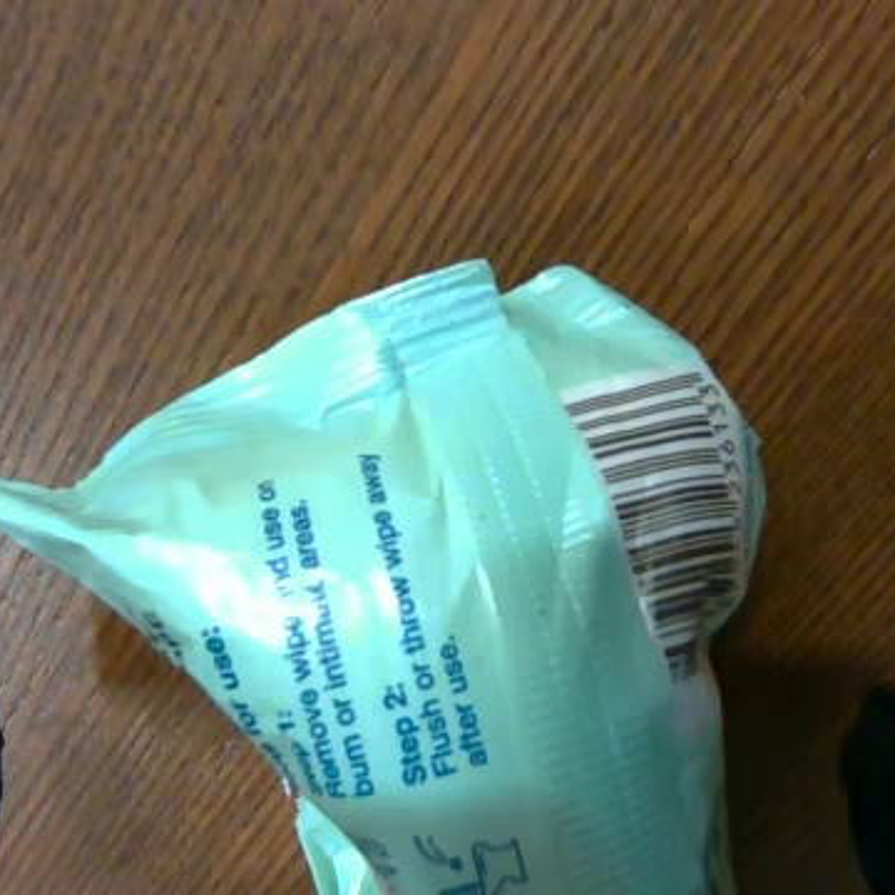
(1) For a grab at the centre of this view, which way should the robot correct to get the printed barcode, right or left?
Options: left | right
Solution: right
(2) Starting from the middle of the photo, should the arm slide left or right to avoid the printed barcode?
Options: left | right
Solution: left
